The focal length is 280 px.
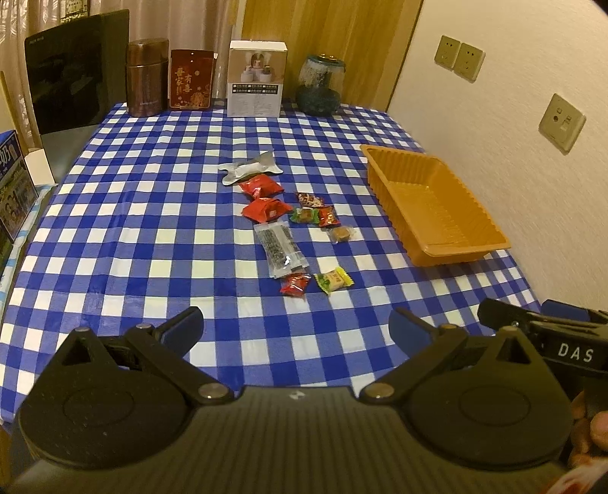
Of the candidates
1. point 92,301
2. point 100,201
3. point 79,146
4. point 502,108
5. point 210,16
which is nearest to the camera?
point 92,301

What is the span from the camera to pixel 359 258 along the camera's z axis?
15.54 inches

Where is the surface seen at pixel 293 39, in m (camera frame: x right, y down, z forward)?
(-0.008, -0.547, 0.631)

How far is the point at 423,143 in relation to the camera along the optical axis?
2.360 feet

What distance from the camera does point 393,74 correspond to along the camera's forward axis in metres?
0.759

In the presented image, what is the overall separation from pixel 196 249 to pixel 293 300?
142 millimetres

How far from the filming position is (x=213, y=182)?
45.9cm

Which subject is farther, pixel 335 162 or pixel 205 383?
pixel 335 162

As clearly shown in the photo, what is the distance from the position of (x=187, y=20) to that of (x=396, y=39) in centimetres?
111.2

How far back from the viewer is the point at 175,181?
17.38 inches

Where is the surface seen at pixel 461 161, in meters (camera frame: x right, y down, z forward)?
(0.404, -0.192, 0.589)

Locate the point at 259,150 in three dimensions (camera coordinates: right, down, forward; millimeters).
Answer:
(-73, -182, 550)

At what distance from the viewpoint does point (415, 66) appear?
68.4 centimetres

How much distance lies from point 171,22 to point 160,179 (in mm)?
1297

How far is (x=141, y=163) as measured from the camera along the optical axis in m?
0.460

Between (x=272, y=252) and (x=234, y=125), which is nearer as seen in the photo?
(x=272, y=252)

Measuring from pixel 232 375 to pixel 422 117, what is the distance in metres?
0.788

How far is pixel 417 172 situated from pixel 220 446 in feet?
1.987

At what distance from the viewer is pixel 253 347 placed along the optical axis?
0.281 meters

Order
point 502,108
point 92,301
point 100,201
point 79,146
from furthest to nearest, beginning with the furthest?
point 79,146 → point 502,108 → point 100,201 → point 92,301

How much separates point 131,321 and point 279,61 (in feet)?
1.953

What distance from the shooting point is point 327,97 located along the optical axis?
0.677 metres

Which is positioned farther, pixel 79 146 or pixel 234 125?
pixel 79 146
